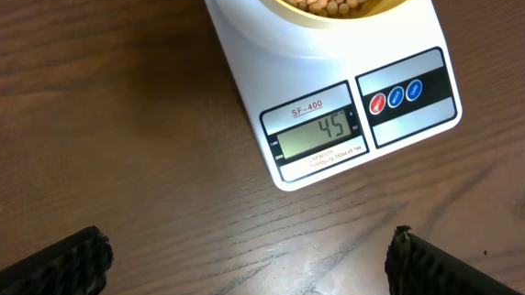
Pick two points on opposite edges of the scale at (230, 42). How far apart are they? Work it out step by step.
Real size ~ 15.2 cm
Opposite edges: (238, 88), (436, 14)
Size in the image = sqrt((436 - 238)**2 + (88 - 14)**2) = 211 px
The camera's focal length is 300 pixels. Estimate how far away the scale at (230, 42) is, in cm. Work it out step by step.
Distance = focal length * real size / size in the image = 300 * 15.2 / 211 = 21.6 cm
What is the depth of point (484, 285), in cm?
6.3
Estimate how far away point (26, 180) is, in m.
0.220
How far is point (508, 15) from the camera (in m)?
0.237
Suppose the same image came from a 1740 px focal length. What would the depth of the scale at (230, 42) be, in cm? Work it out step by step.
Distance = focal length * real size / size in the image = 1740 * 15.2 / 211 = 125.3 cm
